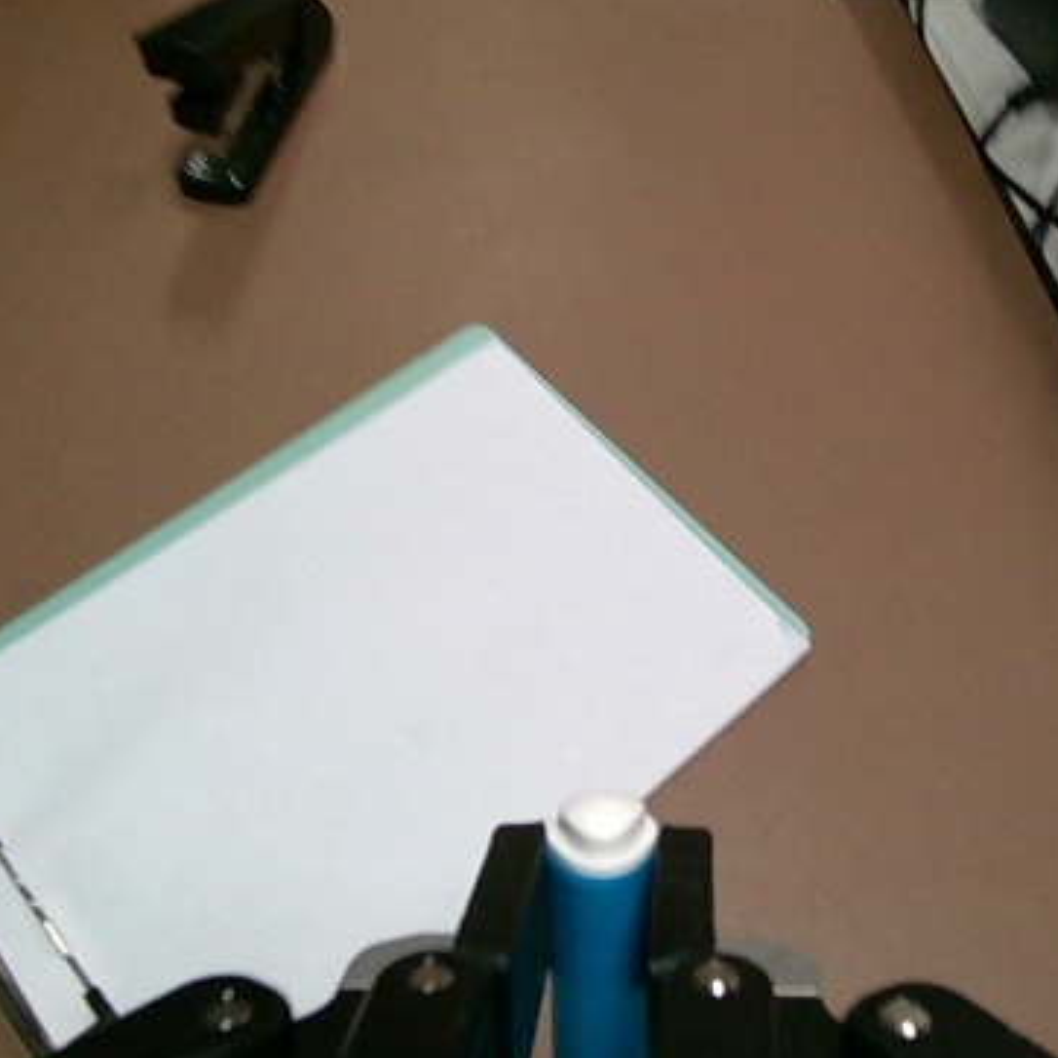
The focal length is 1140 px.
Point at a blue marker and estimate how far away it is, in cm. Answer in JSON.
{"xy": [600, 843], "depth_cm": 14.2}
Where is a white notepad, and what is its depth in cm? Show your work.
Location: (244, 755)
Endpoints: (40, 900), (666, 494)
Span in pixels = √((666 − 40)² + (900 − 494)²) = 746 px
Real span ≈ 28.3 cm
Depth = focal length × real span / span in pixels = 1140 × 28.3 / 746 = 43.2 cm
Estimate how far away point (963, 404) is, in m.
0.546
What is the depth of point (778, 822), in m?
0.433
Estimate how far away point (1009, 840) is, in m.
0.436
